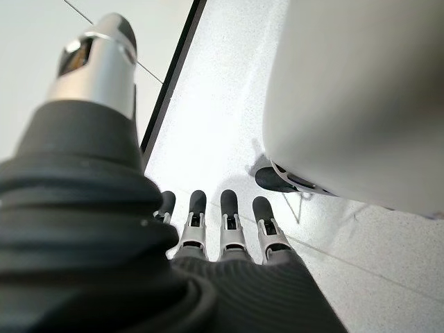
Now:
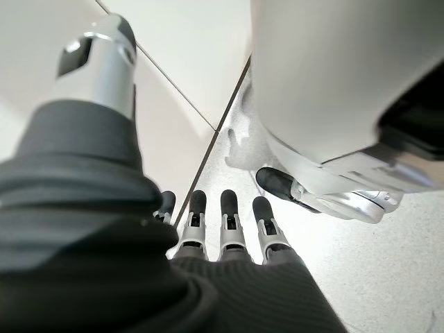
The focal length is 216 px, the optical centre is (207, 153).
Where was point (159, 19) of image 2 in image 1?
out of view
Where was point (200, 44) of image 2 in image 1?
out of view
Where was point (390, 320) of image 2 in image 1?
[319, 227]
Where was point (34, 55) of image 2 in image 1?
out of view
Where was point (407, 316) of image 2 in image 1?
[334, 222]
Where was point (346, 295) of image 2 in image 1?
[281, 210]
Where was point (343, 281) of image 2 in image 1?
[278, 199]
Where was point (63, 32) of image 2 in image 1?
out of view
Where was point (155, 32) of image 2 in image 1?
out of view
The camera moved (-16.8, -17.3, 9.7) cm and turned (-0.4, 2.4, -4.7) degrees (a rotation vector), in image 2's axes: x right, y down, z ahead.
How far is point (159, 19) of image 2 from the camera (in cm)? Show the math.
Same point in image 1: out of view, so can't triangulate
Depth ≈ 27.8 cm
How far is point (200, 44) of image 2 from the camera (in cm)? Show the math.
Same point in image 1: out of view, so can't triangulate
Depth ≈ 37.8 cm
